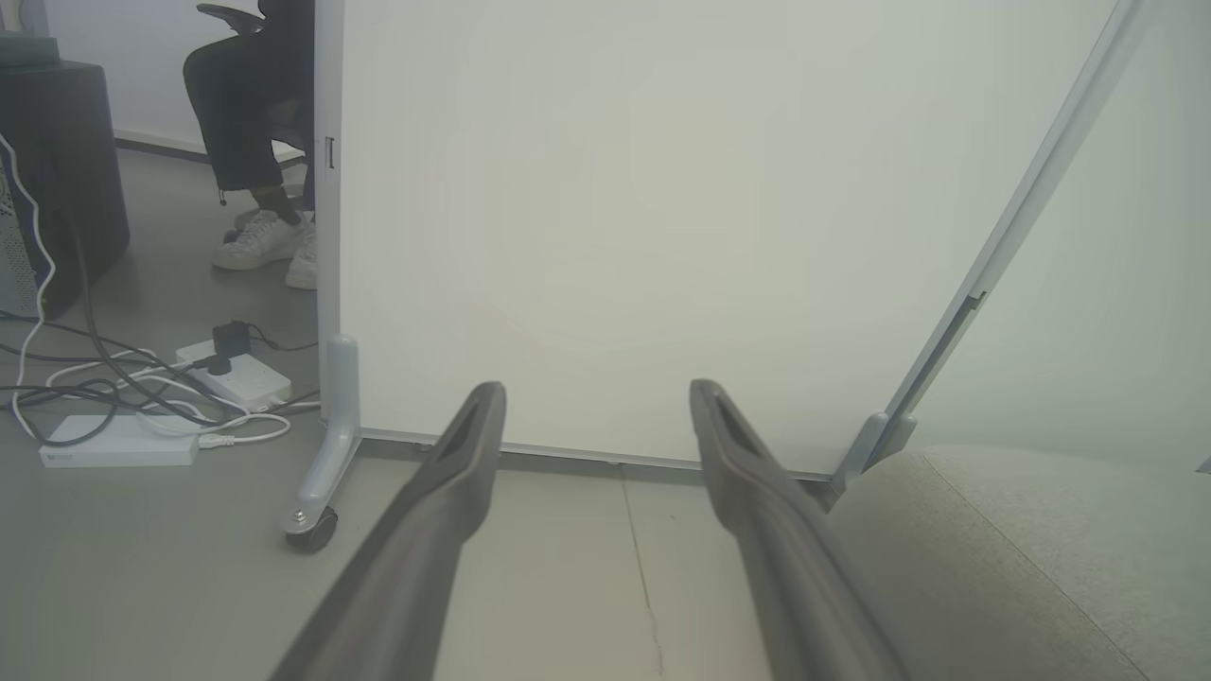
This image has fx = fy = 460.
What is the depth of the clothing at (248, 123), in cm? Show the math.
Physical size ≈ 39.7 cm
Edges: (248, 36), (248, 188)
Size in pixels = 188 - 36 = 152 px
Distance = focal length · physical size / size in pixels = 460 · 39.7 / 152 = 120.1 cm
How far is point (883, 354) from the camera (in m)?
0.829
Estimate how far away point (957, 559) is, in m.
0.483
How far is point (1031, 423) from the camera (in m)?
0.994
